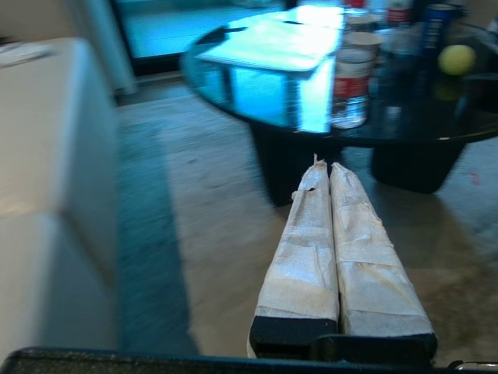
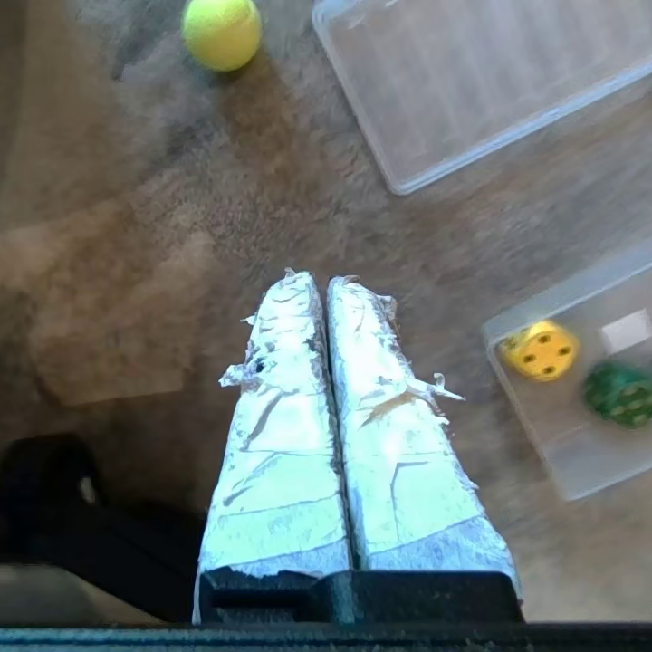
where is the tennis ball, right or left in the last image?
left
